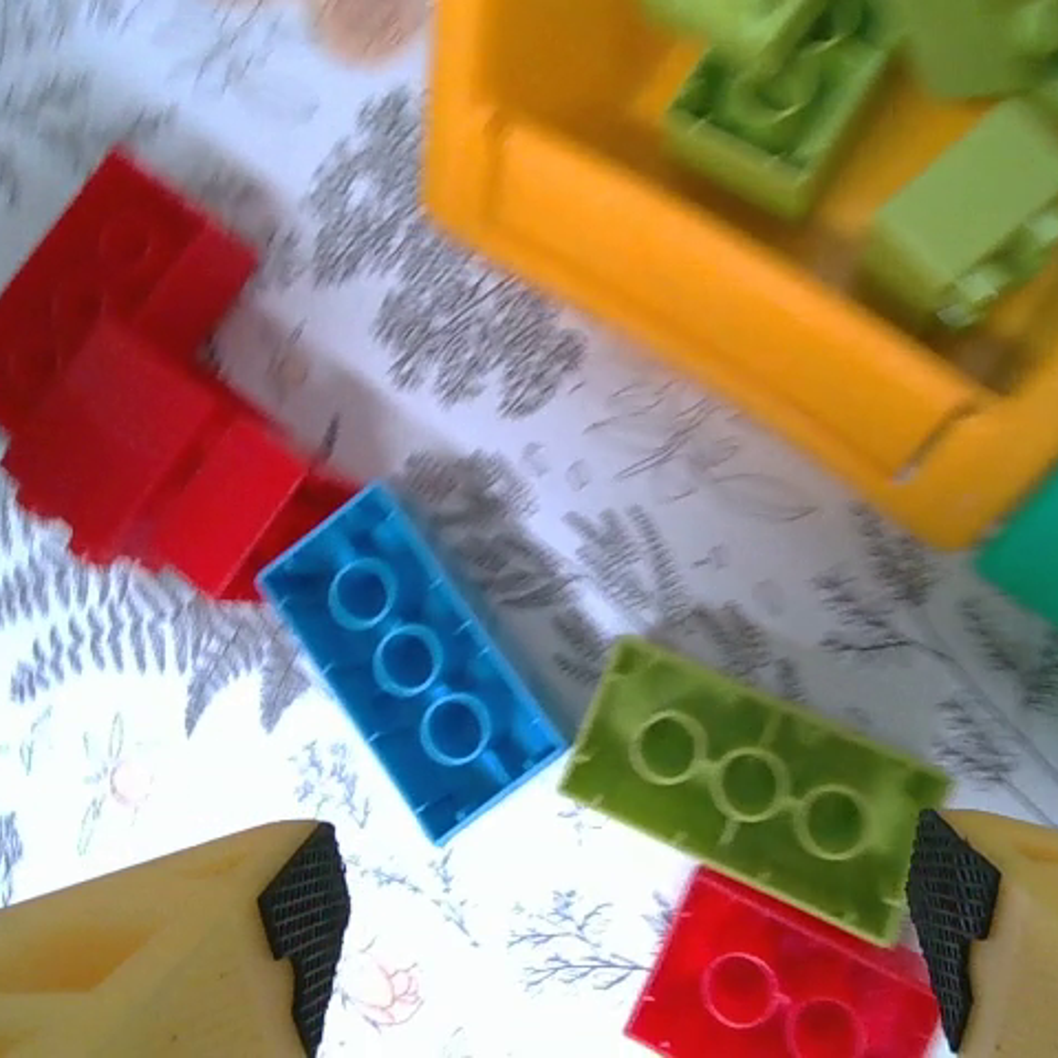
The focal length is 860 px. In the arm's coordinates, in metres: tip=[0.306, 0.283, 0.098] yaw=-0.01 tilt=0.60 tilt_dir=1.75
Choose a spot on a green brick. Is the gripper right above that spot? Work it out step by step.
Green brick: pixel (754, 781)
Spot straight below the gripper: (670, 777)
Error right in the image ≈ 0.016 m
Error up in the image ≈ -0.001 m
Image right, in the arm's axes = (cos(yaw), sin(yaw)) = (cos(-0.01), sin(-0.01)) = (1.000, -0.010)
Image up, in the arm's axes = (-sin(yaw), cos(yaw)) = (0.010, 1.000)
Move = error right × image right + error up × image up = 0.016 × (1.000, -0.010) + (-0.001) × (0.010, 1.000) = (0.016, -0.001) m
New position = tip + move = (0.306, 0.283) + (0.016, -0.001) = (0.322, 0.282) m
Distance to move = √(0.016² + (-0.001)²) = 0.016 m
Lined up (within 0.02 m)? 0.016 < 0.02, so yes
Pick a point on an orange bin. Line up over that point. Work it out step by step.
Orange bin: pixel (677, 274)
Spot straight below the gripper: (670, 777)
Error right in the image ≈ 0.005 m
Error up in the image ≈ 0.086 m
Image right, in the arm's axes = (cos(yaw), sin(yaw)) = (cos(-0.01), sin(-0.01)) = (1.000, -0.010)
Image up, in the arm's axes = (-sin(yaw), cos(yaw)) = (0.010, 1.000)
Move = error right × image right + error up × image up = 0.005 × (1.000, -0.010) + 0.086 × (0.010, 1.000) = (0.006, 0.086) m
New position = tip + move = (0.306, 0.283) + (0.006, 0.086) = (0.312, 0.369) m
Distance to move = √(0.006² + 0.086²) = 0.086 m
Lined up before moving (within 0.02 m)? 0.086 ≥ 0.02, so no
